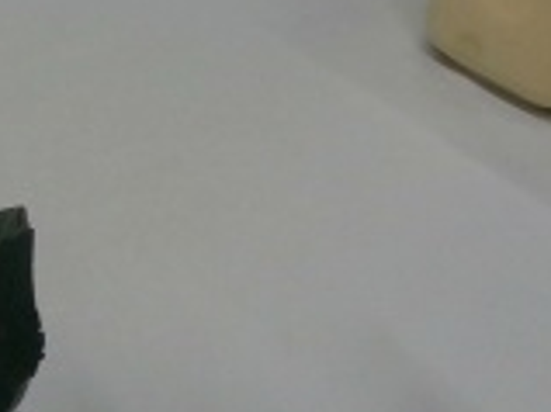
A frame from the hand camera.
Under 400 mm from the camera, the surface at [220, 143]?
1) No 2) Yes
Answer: 2
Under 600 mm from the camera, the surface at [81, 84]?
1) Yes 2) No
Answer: 1
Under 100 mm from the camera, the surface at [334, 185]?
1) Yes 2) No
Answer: 2
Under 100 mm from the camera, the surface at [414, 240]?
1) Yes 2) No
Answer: 2
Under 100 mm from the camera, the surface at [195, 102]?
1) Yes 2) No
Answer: 2
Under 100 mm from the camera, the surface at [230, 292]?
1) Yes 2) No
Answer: 2
